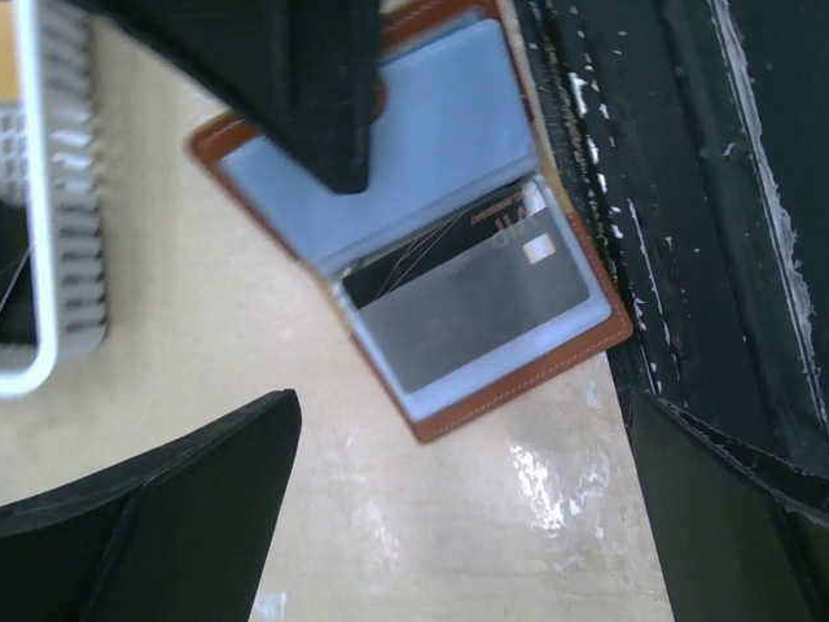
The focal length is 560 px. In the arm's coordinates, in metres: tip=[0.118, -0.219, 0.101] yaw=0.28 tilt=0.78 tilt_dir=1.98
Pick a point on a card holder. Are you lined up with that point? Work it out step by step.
Card holder: at (450, 255)
Going straight down, the gripper lands at: (495, 362)
Offset right in the picture ≈ -0.017 m
Offset up in the picture ≈ 0.043 m
Picture right, in the arm's axes = (cos(yaw), sin(yaw)) = (cos(0.28), sin(0.28)) = (0.961, 0.276)
Picture up, in the arm's axes = (-sin(yaw), cos(yaw)) = (-0.276, 0.961)
Move = offset right × picture right + offset up × picture up = -0.017 × (0.961, 0.276) + 0.043 × (-0.276, 0.961) = (-0.028, 0.037) m
Target = tip + move = (0.118, -0.219) + (-0.028, 0.037) = (0.090, -0.182) m
Length of the move = √((-0.028)² + 0.037²) = 0.046 m
Lined up (within 0.02 m)? 0.046 ≥ 0.02, so no
